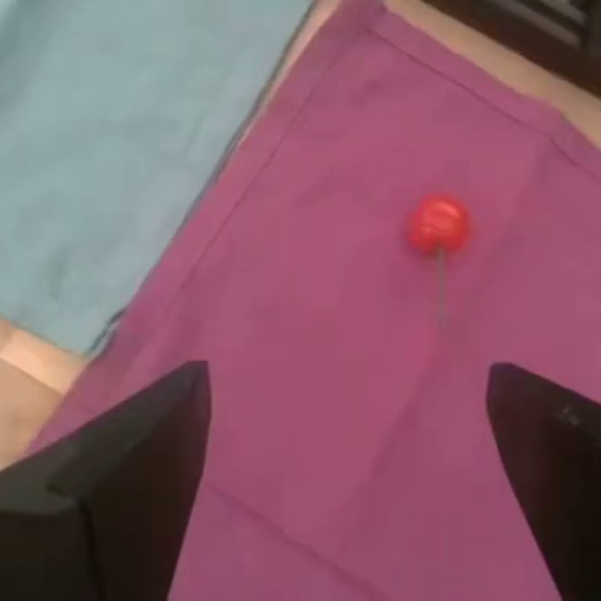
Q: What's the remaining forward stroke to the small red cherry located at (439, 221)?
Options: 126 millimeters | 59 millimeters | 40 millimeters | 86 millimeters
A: 126 millimeters
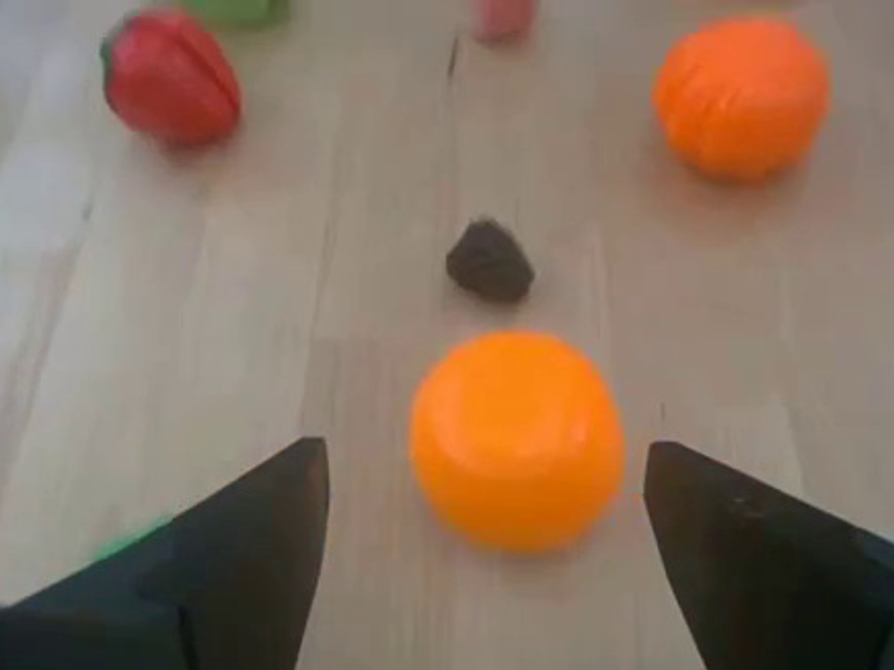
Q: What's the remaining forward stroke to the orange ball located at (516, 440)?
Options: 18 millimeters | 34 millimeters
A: 34 millimeters
